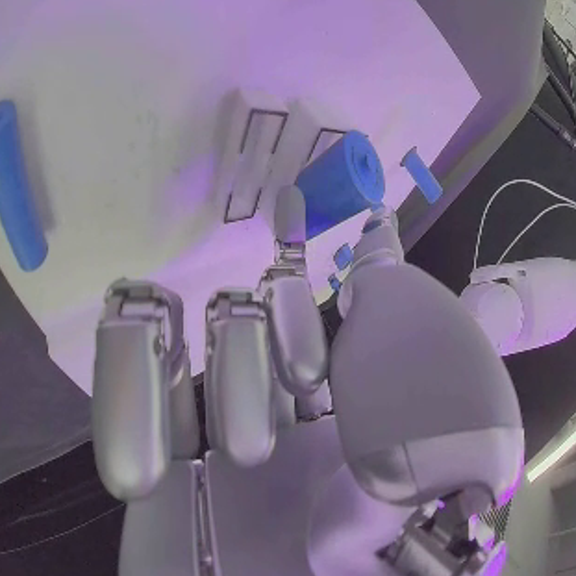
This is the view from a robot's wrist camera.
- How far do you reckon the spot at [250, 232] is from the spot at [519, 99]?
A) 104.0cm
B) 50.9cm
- B
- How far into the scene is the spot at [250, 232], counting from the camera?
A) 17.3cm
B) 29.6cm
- A
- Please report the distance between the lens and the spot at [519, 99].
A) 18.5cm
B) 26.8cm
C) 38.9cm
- B
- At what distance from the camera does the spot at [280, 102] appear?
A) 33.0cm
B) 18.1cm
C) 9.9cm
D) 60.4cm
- C
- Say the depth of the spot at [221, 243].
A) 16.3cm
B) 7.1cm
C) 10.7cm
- A
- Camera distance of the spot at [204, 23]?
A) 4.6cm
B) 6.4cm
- B
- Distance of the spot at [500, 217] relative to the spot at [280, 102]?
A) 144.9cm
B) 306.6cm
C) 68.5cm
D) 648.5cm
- C
